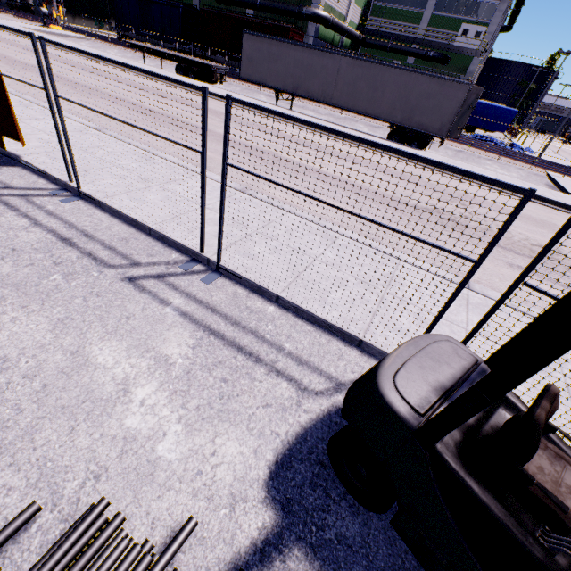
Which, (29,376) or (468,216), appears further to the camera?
(468,216)

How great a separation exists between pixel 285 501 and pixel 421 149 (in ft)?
65.4

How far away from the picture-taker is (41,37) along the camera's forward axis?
3885mm

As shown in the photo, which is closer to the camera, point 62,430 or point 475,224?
point 62,430

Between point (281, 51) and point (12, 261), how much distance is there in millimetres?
21863

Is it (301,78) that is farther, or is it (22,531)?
(301,78)

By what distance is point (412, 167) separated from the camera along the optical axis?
13.6 meters

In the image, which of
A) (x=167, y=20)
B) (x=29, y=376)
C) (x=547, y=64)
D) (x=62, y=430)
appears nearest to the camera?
(x=62, y=430)

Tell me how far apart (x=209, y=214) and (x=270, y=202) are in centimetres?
156

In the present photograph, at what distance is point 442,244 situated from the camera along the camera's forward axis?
23.4 ft

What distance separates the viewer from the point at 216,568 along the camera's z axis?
1.89 metres

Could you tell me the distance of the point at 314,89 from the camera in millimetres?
18984

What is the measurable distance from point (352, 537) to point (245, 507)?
2.75 ft

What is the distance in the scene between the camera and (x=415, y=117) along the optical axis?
55.3 ft

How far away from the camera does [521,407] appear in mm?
2049

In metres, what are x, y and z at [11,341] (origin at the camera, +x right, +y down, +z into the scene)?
(-2.73, 0.55, 2.84)

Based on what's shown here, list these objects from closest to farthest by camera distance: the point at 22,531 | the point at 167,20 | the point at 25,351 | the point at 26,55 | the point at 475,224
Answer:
the point at 22,531, the point at 25,351, the point at 475,224, the point at 26,55, the point at 167,20

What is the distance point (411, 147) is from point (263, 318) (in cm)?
1709

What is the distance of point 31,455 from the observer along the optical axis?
2164 mm

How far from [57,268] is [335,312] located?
3731 mm

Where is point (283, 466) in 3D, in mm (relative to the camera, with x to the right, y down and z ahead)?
(-19, 1545, 2441)

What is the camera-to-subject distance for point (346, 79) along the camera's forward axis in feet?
58.4

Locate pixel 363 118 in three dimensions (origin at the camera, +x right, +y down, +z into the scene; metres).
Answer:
(6.55, -14.03, 23.94)
